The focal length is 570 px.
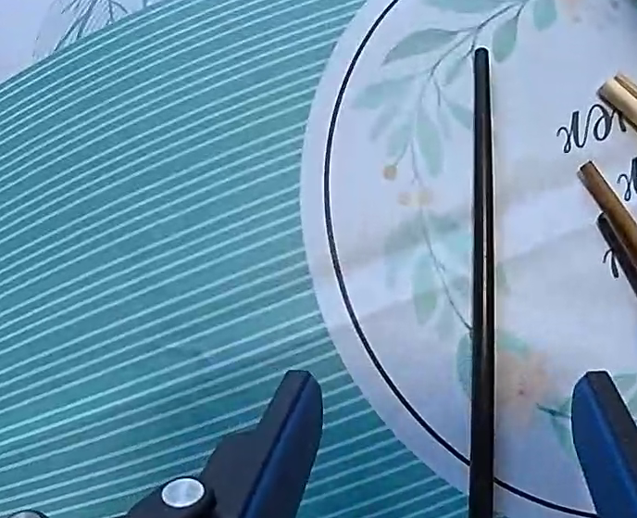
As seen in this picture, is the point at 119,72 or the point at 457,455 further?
the point at 119,72

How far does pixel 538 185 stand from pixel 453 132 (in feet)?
0.096

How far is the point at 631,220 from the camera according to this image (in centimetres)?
14.6

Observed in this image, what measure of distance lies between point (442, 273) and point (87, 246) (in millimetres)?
109

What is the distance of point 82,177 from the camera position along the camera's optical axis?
0.176 metres

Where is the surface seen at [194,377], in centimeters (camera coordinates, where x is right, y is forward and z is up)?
(-3.6, 15.9, -3.3)

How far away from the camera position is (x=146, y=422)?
15.9 centimetres

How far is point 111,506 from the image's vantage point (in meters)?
0.157

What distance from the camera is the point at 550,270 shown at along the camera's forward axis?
0.149 meters

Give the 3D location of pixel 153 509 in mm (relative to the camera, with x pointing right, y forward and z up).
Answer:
(-27, 81, -38)

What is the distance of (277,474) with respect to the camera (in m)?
0.094

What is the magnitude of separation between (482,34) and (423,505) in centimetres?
14.2

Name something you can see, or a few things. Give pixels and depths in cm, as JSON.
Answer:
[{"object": "lone black chopstick", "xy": [482, 263], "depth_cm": 14.9}]

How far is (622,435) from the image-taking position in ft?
0.286

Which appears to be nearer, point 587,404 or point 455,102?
point 587,404

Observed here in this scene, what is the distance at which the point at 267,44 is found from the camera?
174mm

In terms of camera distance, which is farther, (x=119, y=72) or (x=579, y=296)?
(x=119, y=72)

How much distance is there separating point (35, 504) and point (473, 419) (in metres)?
0.143
